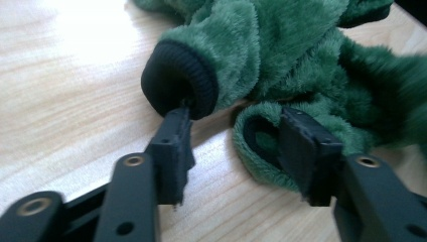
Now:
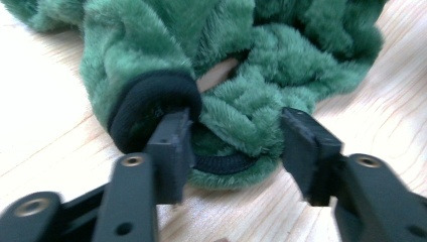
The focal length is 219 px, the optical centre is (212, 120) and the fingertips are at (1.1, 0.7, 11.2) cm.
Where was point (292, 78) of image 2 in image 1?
[357, 119]
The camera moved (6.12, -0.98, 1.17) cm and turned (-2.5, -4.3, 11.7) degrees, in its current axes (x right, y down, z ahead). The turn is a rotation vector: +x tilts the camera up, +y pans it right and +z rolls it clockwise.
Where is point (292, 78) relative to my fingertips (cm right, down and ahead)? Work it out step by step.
In image 1: (357, 119)
Lens distortion: small
With the camera's turn undone = (357, 119) rotated by (2.5, 4.3, -11.7) degrees = (378, 76)
Shift in x = 378 − 292 = 86 px
Pixels from centre = 378 − 212 = 166 px
Depth = (focal length × move right − pixels from centre × move ahead) ÷ shift = (219 × 6.12 − 166 × 1.17) ÷ 86 = (1340.28 − 194.22) ÷ 86 = 1146.06 ÷ 86 = 13.3 cm
Right of the camera = (x − centre x) × depth ÷ focal length = (292 − 212) × 13.3 ÷ 219 = 4.9 cm
Down from the camera = (y − centre y) × depth ÷ focal length = (78 − 120) × 13.3 ÷ 219 = -2.6 cm
From the fingertips = (right, down, depth) − fingertips = (4.9, -2.6, 13.3) − (1.1, 0.7, 11.2) = (3.8, -3.3, 2.1) cm
If I closed now, would that point be between the fingertips? no
